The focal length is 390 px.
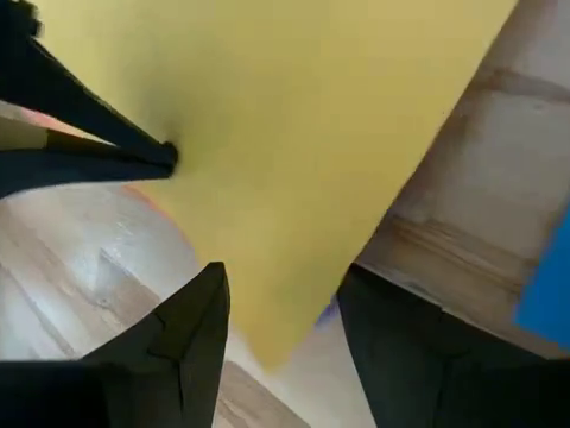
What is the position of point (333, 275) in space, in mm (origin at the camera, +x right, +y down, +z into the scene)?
(16, 20, 130)

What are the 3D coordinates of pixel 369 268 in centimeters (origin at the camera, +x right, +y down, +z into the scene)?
(2.6, 1.7, 12.4)

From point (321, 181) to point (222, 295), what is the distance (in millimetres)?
58

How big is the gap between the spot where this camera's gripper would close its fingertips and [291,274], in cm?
3.0

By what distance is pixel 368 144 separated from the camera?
11.9cm

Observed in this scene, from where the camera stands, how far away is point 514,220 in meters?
0.100

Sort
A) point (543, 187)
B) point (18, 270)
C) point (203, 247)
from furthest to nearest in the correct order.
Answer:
point (18, 270), point (203, 247), point (543, 187)

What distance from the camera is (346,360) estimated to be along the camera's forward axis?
132mm

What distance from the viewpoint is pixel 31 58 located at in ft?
0.388

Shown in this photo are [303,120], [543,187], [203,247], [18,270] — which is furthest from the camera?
[18,270]

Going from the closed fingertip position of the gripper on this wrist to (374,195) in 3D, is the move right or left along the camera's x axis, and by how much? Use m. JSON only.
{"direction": "right", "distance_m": 0.025}

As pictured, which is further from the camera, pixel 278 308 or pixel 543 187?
pixel 278 308

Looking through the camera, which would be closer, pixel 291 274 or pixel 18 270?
pixel 291 274

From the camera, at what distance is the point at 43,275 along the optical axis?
0.269 meters

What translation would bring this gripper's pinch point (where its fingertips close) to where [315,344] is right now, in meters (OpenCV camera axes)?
(0.009, 0.027, 0.029)

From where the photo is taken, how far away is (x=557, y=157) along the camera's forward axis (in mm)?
94

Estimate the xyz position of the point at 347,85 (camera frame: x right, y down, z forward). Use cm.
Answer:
(1.9, -4.0, 12.1)

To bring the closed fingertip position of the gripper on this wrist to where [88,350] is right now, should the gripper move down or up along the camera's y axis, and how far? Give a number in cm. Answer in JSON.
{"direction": "down", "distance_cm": 7.0}

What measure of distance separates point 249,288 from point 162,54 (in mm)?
109

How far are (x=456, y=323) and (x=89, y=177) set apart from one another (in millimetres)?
135

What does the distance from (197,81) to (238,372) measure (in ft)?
0.404

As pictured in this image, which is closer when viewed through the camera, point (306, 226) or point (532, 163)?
point (532, 163)

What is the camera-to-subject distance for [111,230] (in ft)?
0.686

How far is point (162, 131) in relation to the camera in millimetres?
171

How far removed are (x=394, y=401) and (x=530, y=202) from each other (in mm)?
59

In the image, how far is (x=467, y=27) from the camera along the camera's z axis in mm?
101
